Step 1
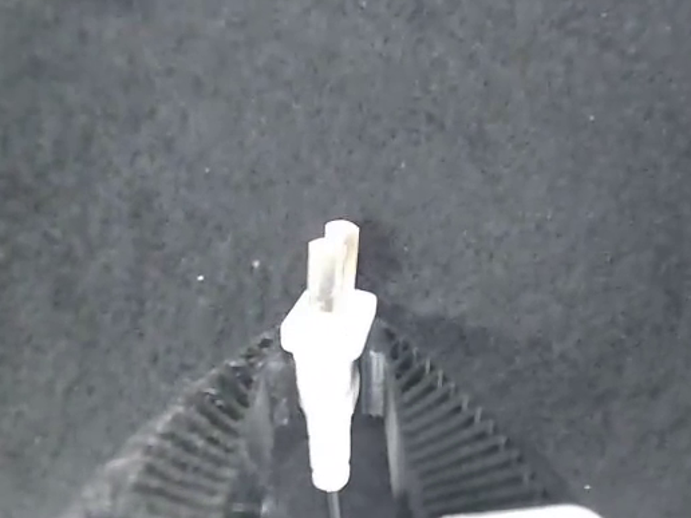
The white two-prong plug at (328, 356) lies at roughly 111 millimetres from the camera.
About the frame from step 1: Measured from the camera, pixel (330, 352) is 110 millimetres away.
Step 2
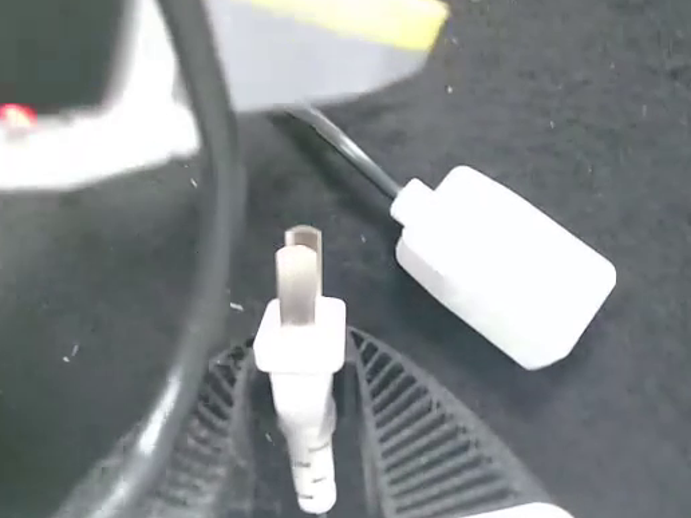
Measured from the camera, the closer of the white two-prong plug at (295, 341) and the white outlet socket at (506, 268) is the white two-prong plug.
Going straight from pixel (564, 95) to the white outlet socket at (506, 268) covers 71 millimetres.
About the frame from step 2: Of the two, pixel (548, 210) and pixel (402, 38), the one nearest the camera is pixel (402, 38).
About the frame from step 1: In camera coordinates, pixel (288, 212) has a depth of 117 millimetres.
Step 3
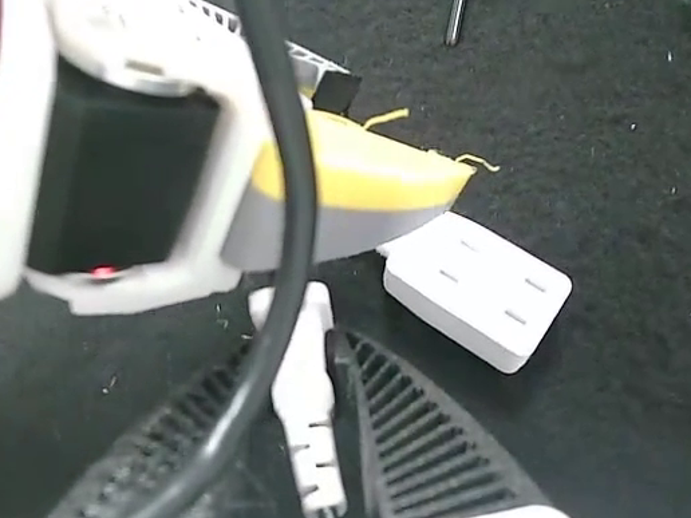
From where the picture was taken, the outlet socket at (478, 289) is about 169 millimetres away.
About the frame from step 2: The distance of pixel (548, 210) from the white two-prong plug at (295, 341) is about 96 millimetres.
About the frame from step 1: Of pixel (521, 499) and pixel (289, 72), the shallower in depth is pixel (521, 499).
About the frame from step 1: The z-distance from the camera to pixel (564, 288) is 123 millimetres.
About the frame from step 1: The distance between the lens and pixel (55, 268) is 117 millimetres.
